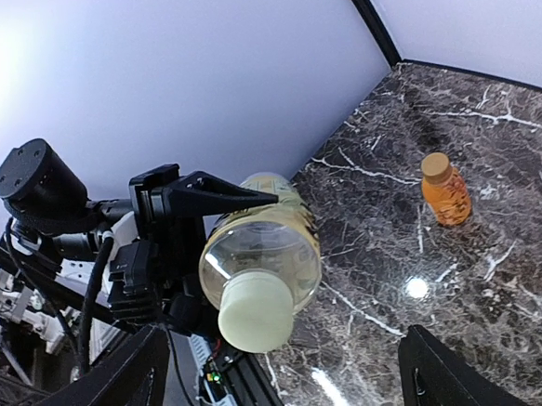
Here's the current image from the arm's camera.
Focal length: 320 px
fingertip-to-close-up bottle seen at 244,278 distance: 0.041 meters
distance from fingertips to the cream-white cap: 0.026 meters
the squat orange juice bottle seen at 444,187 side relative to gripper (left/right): right
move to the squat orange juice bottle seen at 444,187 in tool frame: 0.208 meters to the right, then 0.081 meters down, then 0.280 meters forward
